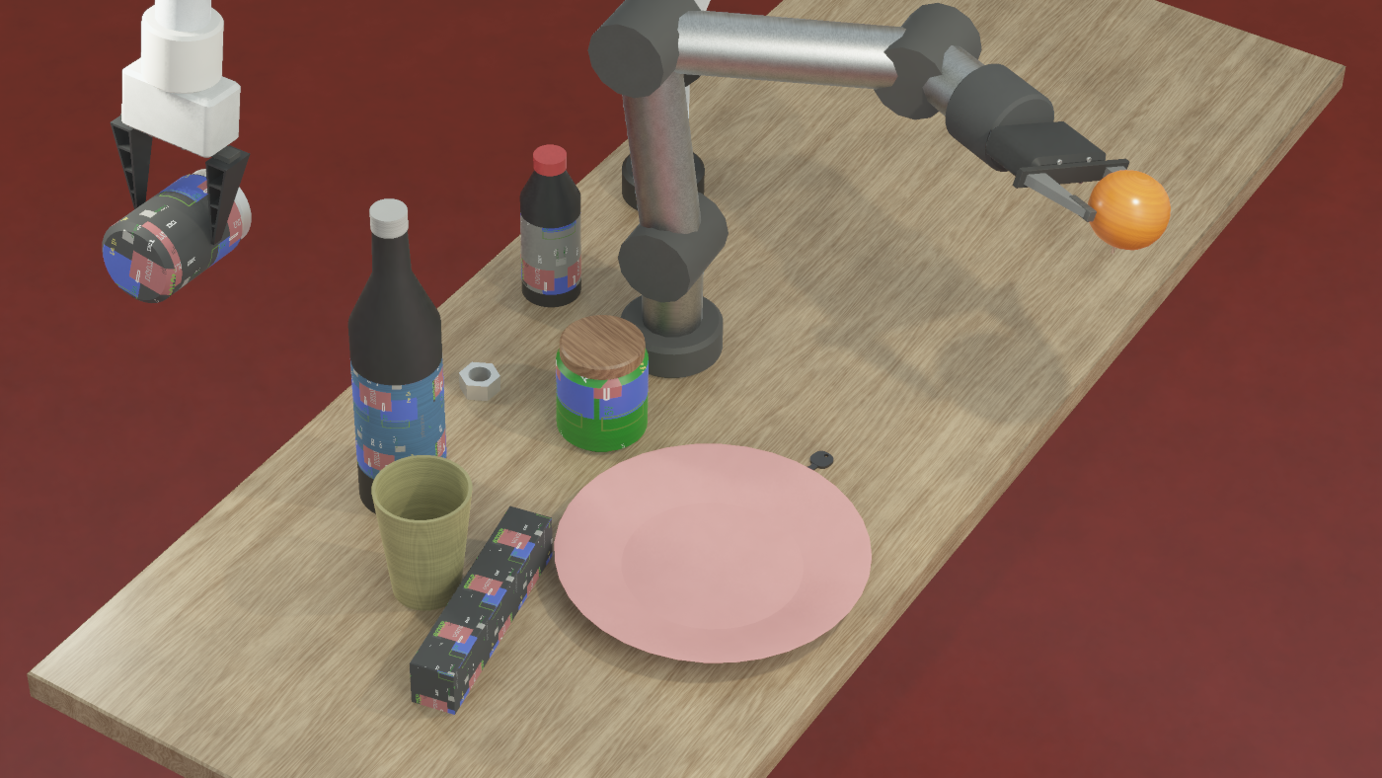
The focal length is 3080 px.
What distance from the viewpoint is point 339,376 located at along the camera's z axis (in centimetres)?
374.3

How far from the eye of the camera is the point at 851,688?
132.39 inches

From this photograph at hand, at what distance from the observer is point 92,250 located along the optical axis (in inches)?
154.35

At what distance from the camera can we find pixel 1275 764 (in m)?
3.290

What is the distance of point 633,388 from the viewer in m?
2.646

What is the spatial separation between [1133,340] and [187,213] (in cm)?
150.4

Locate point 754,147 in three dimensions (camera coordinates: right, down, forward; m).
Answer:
(0.063, -0.237, 3.034)

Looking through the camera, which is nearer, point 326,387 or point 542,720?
point 542,720

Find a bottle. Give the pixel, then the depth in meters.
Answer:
(395, 356), 2.499 meters

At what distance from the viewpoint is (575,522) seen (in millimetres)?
2591

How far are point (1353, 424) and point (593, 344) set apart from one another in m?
1.389

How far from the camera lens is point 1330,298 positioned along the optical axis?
3.897 metres

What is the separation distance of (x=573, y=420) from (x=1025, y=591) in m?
0.969

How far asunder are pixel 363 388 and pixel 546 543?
199 mm

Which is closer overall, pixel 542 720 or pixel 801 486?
pixel 542 720

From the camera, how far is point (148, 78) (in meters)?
2.613

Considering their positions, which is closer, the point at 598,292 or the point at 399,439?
the point at 399,439

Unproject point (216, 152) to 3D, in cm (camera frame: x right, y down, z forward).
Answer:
(-40.7, -20.3, 264.4)
